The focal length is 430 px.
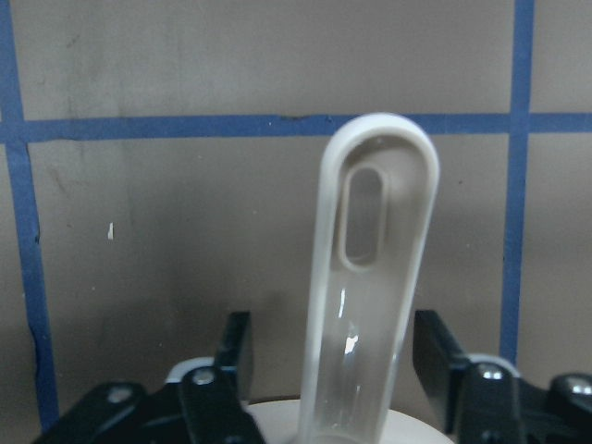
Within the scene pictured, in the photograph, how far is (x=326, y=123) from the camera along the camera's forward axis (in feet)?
0.678

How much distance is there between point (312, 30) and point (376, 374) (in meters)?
0.165

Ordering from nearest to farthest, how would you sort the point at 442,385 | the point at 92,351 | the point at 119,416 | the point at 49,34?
the point at 119,416 → the point at 442,385 → the point at 49,34 → the point at 92,351

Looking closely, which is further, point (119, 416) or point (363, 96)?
point (363, 96)

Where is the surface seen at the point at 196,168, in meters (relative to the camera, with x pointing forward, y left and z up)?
(0.205, 0.051, 0.025)

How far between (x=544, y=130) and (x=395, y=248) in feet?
0.312

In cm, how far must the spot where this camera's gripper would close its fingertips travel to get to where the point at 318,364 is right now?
5.5

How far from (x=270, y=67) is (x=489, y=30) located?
0.106 meters

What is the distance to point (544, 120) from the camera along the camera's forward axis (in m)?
0.213

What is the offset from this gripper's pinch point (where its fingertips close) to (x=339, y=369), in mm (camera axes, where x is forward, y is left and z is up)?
(45, -6, -32)

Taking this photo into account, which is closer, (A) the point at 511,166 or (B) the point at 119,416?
(B) the point at 119,416

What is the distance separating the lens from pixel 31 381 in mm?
214

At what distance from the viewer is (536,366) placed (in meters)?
0.232

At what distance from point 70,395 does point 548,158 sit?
0.880ft

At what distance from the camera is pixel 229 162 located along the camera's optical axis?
206 mm

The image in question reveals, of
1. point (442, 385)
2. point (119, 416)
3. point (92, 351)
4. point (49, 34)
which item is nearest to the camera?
point (119, 416)

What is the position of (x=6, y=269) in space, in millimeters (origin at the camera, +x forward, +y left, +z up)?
(206, 142, -23)

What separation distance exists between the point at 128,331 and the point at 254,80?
0.451 feet

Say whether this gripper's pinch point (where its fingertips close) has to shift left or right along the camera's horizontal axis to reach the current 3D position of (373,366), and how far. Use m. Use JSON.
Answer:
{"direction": "right", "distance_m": 0.022}

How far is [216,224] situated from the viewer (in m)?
0.210

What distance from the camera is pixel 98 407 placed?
0.093m

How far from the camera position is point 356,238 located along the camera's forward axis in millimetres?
215

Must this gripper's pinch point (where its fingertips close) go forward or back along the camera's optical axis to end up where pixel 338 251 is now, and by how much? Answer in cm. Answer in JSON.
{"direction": "forward", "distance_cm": 4.9}

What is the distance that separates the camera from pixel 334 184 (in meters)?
0.200

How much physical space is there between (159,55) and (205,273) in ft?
0.342

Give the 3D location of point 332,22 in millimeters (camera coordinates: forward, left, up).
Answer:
(200, -14, 92)
